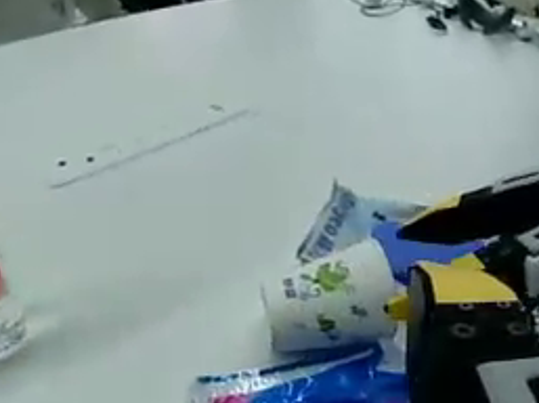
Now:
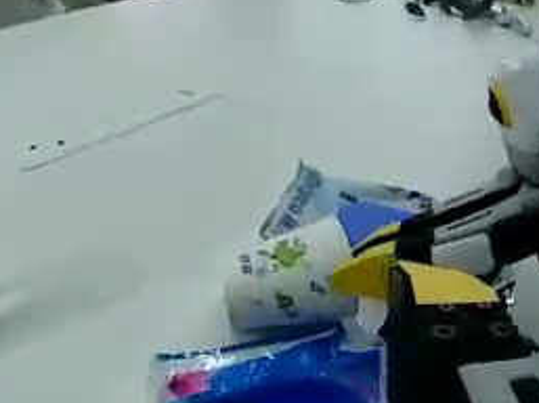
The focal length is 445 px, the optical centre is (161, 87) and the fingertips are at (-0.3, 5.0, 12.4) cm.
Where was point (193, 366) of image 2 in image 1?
[233, 388]
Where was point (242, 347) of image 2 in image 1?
[281, 369]
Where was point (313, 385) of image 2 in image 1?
out of view
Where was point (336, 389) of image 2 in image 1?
out of view
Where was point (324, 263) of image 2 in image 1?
[366, 286]
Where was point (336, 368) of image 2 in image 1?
[375, 388]
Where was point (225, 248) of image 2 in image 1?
[261, 269]
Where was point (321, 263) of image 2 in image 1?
[364, 286]
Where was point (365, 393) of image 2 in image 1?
out of view
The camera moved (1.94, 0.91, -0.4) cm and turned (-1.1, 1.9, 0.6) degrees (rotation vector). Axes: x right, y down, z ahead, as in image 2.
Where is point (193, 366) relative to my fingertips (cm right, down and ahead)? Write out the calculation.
Match in image 1: (233, 388)
Lens distortion: too large to triangulate
Depth ≈ 24.2 cm
Right of the camera ≈ 2.1 cm
Down from the camera ≈ 17.6 cm
Offset = (right, down, depth) − fingertips = (2.1, 17.6, 24.2) − (-0.3, 5.0, 12.4) = (2.4, 12.6, 11.8) cm
Is that point where the fingertips would close? no
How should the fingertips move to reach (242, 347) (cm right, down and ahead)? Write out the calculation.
Match in image 1: (281, 369)
Lens distortion: too large to triangulate
Depth ≈ 25.3 cm
Right of the camera ≈ 5.3 cm
Down from the camera ≈ 17.0 cm
Offset = (right, down, depth) − fingertips = (5.3, 17.0, 25.3) − (-0.3, 5.0, 12.4) = (5.6, 12.0, 12.9) cm
Is that point where the fingertips would close? no
